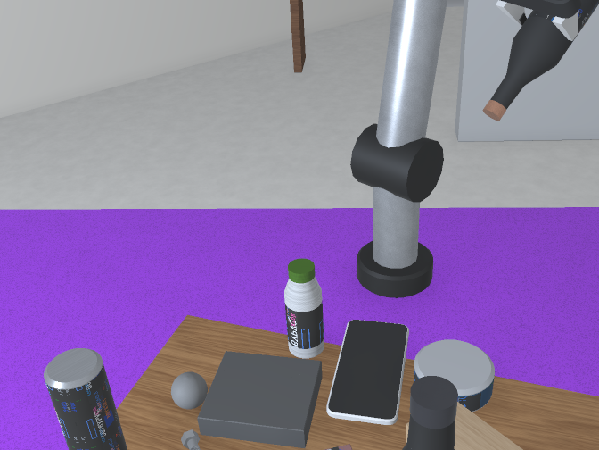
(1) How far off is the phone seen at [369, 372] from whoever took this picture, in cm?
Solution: That's 76.6 centimetres.
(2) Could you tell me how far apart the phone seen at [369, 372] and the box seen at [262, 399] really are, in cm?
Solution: roughly 13.0 centimetres
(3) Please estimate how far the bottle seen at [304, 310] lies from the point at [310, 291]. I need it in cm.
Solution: About 2.3 centimetres, straight-line.
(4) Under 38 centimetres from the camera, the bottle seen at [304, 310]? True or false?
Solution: false
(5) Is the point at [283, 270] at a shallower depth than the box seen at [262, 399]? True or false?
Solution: false
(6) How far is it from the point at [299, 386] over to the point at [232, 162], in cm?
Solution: About 220.1 centimetres.
